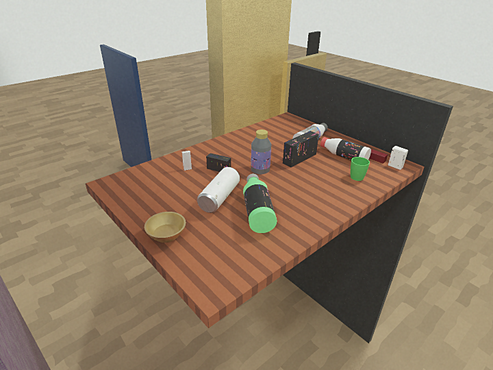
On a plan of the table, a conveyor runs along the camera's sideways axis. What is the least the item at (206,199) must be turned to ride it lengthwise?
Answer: ~68°
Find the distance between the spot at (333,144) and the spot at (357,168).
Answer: ~141 mm
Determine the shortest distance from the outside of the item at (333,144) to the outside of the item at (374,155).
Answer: ~12 mm
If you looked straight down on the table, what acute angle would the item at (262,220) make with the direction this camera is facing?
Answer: ~7°
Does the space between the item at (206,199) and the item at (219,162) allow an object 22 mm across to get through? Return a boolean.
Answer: true
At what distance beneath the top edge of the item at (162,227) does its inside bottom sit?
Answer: ~22 mm
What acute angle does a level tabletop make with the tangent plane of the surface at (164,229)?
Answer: ~0°
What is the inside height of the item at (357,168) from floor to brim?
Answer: ~44 mm
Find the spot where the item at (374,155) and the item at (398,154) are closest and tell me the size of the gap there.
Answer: ~14 mm
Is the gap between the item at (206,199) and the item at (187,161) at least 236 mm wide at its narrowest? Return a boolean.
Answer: false
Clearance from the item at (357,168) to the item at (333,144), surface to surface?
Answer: ~39 mm
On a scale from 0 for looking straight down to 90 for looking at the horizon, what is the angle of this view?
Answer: ~57°
